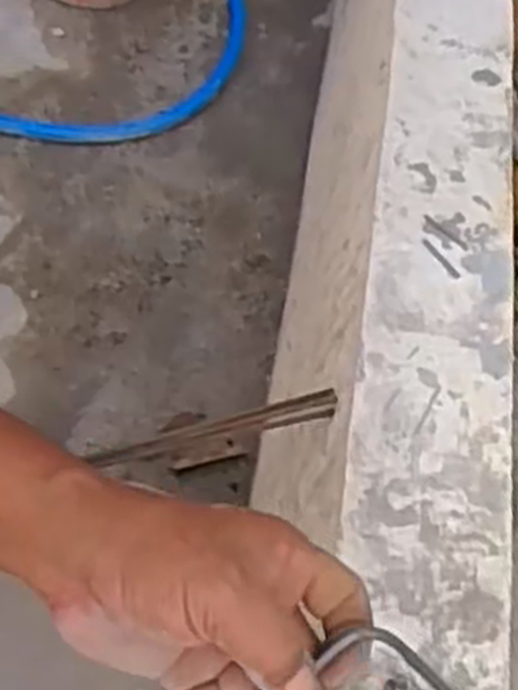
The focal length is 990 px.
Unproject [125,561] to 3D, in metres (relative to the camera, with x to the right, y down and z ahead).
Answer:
(-0.052, 0.084, 0.400)

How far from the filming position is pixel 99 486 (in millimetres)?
419

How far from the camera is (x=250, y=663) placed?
1.316ft

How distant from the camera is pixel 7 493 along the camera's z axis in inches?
16.30

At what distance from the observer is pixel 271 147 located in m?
1.118

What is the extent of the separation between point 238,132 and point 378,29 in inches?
8.25

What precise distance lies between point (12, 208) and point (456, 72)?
506 mm

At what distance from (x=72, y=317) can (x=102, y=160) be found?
189 millimetres

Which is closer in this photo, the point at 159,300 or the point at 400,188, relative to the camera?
the point at 400,188

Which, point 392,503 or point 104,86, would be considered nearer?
point 392,503

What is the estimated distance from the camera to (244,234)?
1.066 meters

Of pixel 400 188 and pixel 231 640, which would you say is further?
pixel 400 188

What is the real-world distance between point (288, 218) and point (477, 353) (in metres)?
0.493

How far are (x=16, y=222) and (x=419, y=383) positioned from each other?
1.837ft

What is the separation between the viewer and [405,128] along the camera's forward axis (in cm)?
69.3

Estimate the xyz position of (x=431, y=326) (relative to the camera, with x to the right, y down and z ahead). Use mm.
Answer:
(107, -12, 624)

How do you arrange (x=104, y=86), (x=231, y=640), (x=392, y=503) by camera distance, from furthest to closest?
(x=104, y=86)
(x=392, y=503)
(x=231, y=640)

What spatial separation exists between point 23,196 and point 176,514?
0.692m

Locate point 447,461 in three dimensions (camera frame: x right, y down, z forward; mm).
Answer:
(108, 65, 583)

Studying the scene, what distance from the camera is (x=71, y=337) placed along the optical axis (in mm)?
984

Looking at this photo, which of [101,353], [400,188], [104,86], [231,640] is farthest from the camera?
[104,86]

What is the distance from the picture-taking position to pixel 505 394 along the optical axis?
1.992 ft

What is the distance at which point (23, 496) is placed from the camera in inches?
16.30
